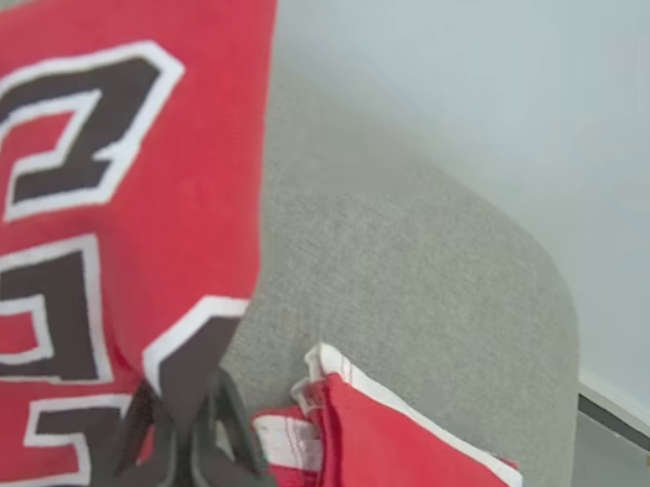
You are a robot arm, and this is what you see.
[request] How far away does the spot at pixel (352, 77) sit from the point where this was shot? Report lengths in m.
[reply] Roughly 0.550 m.
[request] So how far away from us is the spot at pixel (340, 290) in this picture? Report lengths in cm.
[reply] Roughly 31.9 cm.
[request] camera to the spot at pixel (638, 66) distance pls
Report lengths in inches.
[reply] Roughly 19.6 in.
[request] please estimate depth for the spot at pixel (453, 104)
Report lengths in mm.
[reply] Roughly 555 mm.
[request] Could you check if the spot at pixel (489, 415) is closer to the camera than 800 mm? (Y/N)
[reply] Y.
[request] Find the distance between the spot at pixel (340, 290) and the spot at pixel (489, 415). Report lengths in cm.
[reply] Roughly 12.1 cm.
